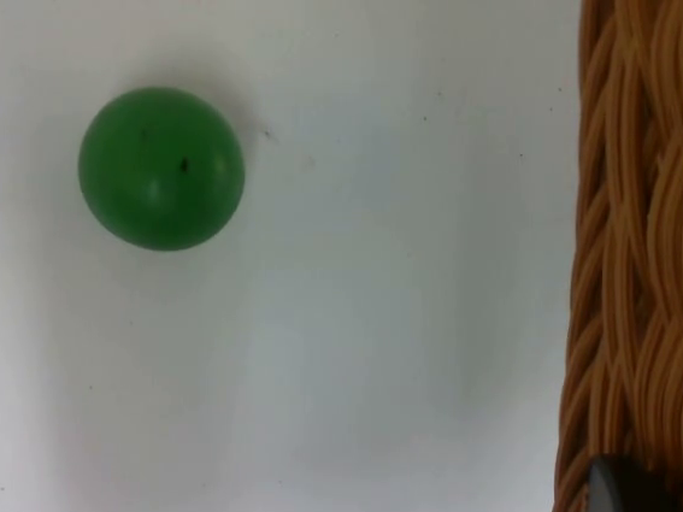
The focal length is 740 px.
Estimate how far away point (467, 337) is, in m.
0.297
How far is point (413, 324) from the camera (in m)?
0.282
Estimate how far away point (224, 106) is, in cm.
23.2
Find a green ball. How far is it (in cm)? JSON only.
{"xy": [162, 169], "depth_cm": 19.1}
